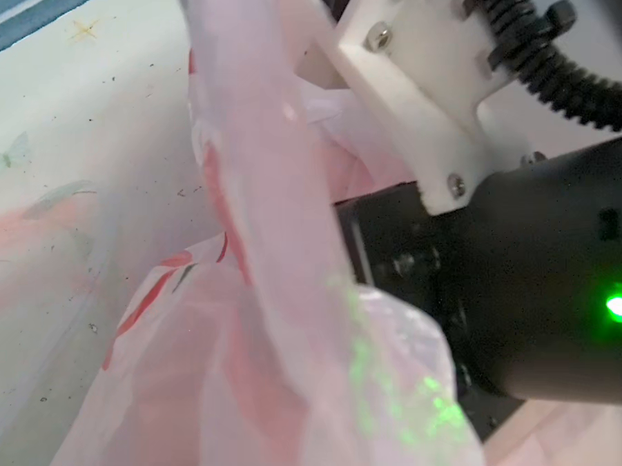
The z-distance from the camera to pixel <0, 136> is 36.1 centimeters.
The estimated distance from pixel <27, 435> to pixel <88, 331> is 6.2 centimeters.
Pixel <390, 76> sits 12.2 centimeters from the camera.
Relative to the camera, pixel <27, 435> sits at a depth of 24.8 centimeters.
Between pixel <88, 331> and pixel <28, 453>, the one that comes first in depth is pixel <28, 453>.
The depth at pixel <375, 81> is 12.0 centimeters.
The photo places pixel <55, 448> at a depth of 24.4 centimeters.
